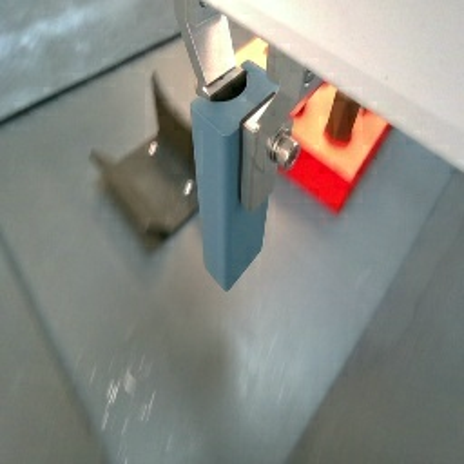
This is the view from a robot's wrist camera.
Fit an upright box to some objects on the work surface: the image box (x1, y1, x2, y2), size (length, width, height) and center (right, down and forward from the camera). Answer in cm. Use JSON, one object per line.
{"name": "black metal bracket", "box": [91, 76, 198, 248], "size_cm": [11.8, 10.7, 5.1], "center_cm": [-9.6, -5.7, 34.7]}

